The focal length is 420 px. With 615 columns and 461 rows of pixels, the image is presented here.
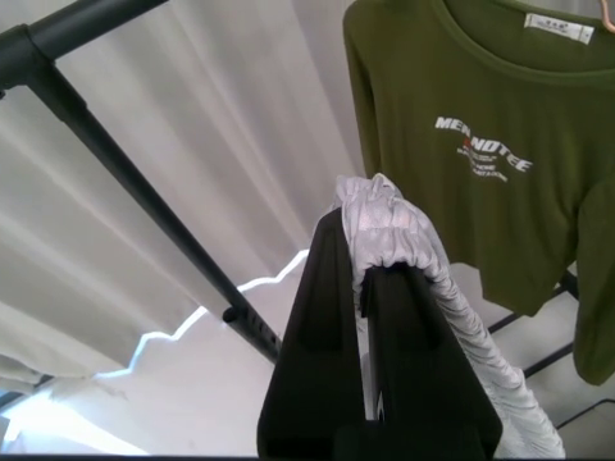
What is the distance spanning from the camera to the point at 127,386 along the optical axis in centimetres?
148.2

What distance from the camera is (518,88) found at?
1.403 ft

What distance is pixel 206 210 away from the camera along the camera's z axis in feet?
4.12

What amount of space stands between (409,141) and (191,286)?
40.19 inches

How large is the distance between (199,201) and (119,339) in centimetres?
64.0

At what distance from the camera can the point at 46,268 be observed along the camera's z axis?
1184 mm

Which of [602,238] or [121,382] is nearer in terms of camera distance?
[602,238]

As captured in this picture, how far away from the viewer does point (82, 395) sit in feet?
5.00

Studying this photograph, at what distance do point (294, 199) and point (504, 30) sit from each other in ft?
3.27

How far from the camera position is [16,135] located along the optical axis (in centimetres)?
91.9

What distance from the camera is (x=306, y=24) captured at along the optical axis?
100.5 centimetres

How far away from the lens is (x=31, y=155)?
0.96 meters

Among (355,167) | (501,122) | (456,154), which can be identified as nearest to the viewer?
(501,122)

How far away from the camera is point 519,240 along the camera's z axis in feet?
2.02

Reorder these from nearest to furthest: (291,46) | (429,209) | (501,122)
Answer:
(501,122) < (429,209) < (291,46)

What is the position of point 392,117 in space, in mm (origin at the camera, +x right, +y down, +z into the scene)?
(121, -160, 585)

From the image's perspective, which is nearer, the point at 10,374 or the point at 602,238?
the point at 602,238

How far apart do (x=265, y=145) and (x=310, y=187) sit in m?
0.25

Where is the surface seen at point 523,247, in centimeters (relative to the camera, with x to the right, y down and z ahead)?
(32.9, 2.6, 62.1)

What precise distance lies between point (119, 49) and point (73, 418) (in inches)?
50.51

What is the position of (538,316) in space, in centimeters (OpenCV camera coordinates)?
(65.7, 24.6, 115.5)

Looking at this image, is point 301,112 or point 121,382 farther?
point 121,382

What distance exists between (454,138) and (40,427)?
171.0cm
